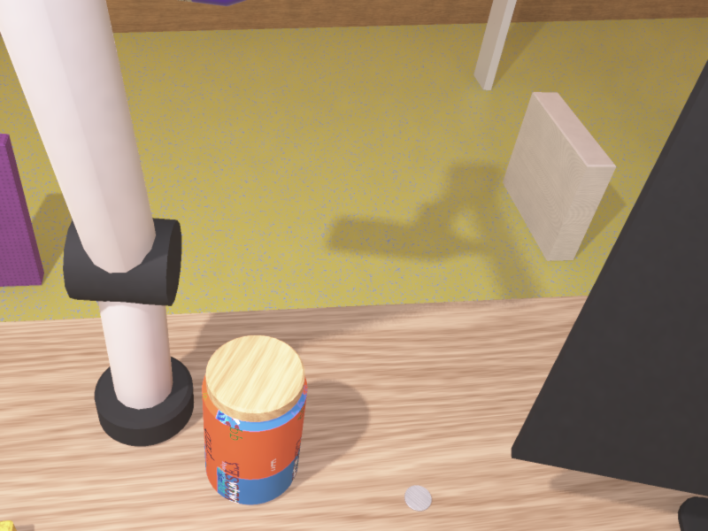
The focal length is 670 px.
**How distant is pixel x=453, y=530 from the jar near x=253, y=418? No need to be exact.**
Roughly 22 centimeters

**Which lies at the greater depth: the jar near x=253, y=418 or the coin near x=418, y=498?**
The coin

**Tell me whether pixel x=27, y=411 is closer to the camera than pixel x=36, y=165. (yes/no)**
Yes

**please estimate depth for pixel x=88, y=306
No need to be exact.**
Roughly 175 centimeters

